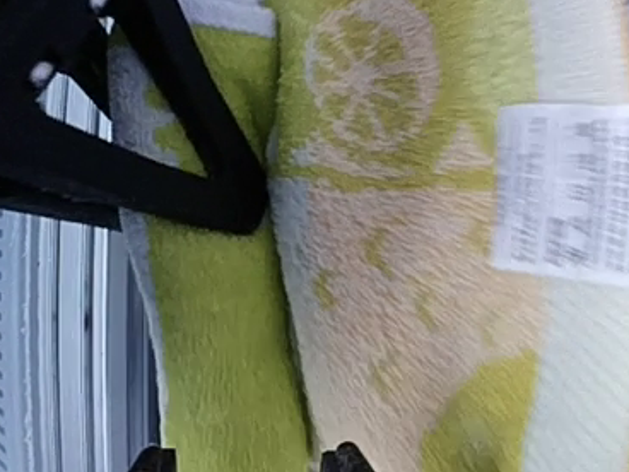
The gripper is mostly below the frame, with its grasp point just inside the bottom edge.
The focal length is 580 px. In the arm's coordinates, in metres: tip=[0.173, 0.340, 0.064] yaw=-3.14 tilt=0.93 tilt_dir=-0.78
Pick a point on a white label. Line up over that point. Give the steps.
White label: pixel (581, 170)
Where the gripper would land: (373, 417)
Error right in the image: about 0.049 m
Error up in the image: about 0.051 m
Image right, in the arm's axes = (cos(yaw), sin(yaw)) = (cos(-3.14), sin(-3.14)) = (-1.000, -0.002)
Image up, in the arm's axes = (-sin(yaw), cos(yaw)) = (0.002, -1.000)
Move = error right * image right + error up * image up = 0.049 * (-1.000, -0.002) + 0.051 * (0.002, -1.000) = (-0.049, -0.051) m
Goal = tip + move = (0.173, 0.340) + (-0.049, -0.051) = (0.124, 0.289) m
Length of the move = sqrt((-0.049)^2 + (-0.051)^2) = 0.071 m
Lined up before moving (within 0.02 m)? 0.071 >= 0.02, so no
